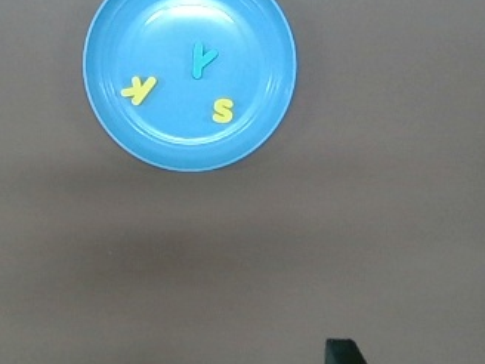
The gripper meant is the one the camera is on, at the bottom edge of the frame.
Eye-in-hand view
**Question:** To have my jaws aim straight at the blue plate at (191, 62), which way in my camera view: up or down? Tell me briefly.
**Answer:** Direction: up.

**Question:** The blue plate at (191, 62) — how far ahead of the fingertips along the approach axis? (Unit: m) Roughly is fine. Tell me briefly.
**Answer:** 0.40 m ahead.

